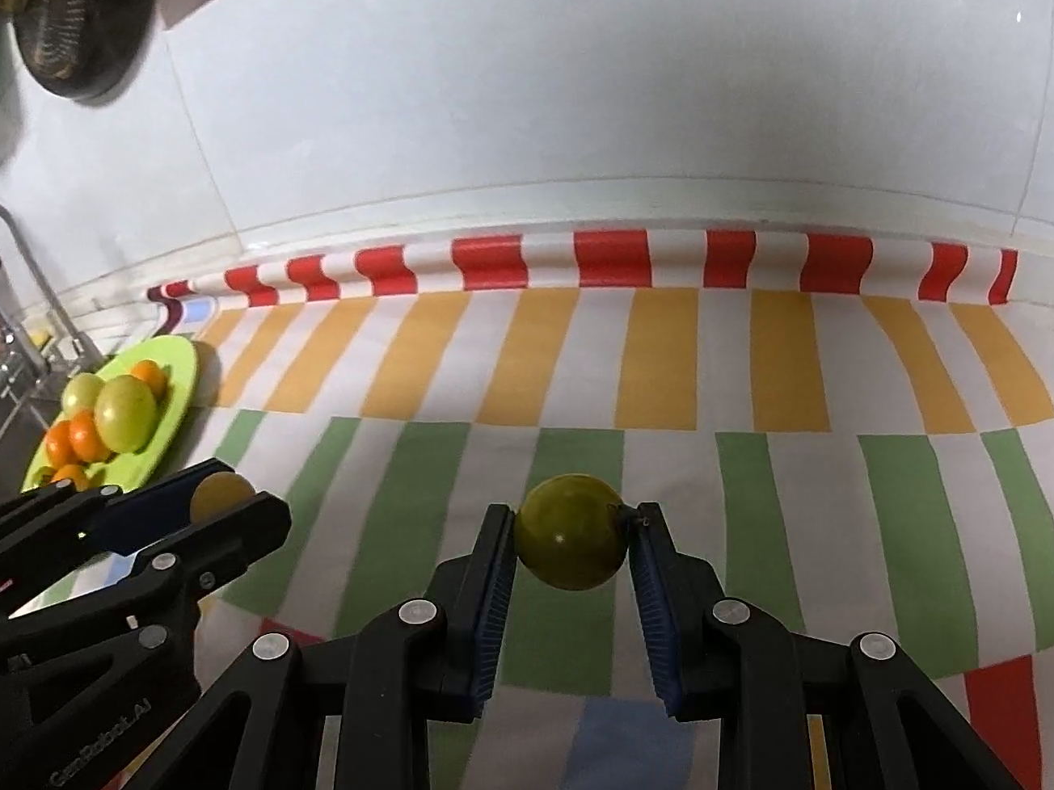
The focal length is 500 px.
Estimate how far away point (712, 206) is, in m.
0.271
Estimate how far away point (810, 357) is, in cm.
23.9
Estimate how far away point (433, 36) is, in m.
0.220
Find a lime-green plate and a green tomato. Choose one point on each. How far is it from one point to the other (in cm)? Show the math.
Lime-green plate: pixel (171, 350), depth ≈ 29.7 cm
Green tomato: pixel (571, 544), depth ≈ 10.7 cm
Offset in the image plane ≈ 31.9 cm
Depth offset = 29.7 - 10.7 = 19.0 cm
Straight-line distance = √(offset in the image plane² + depth offset²) = √(31.9² + 19.0²) = 37.1 cm
